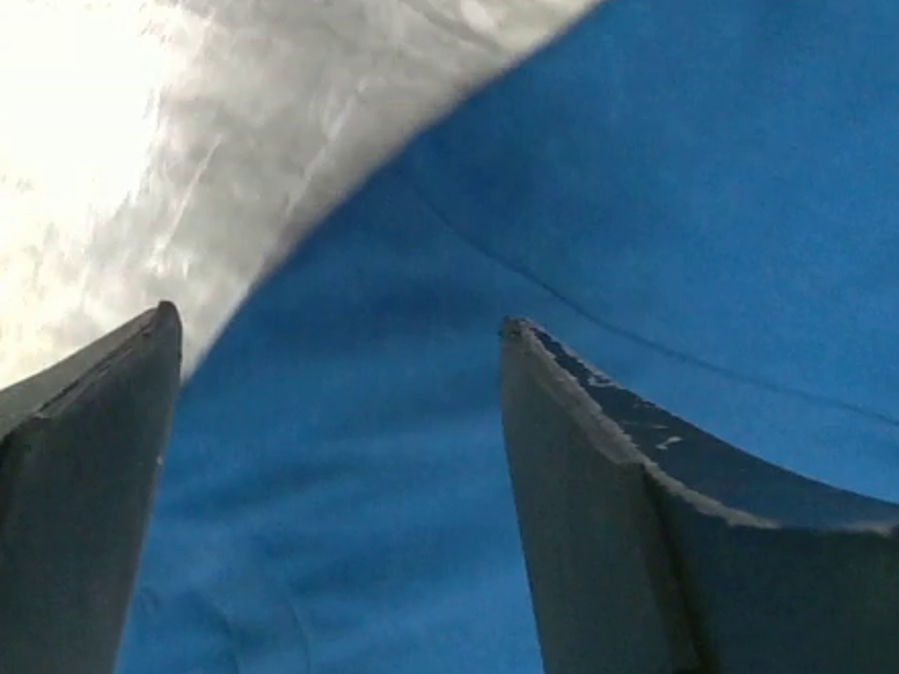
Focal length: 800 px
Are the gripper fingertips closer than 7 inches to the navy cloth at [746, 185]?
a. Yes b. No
a.
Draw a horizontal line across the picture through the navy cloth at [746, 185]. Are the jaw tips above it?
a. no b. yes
a.
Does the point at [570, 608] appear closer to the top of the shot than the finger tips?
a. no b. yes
a.
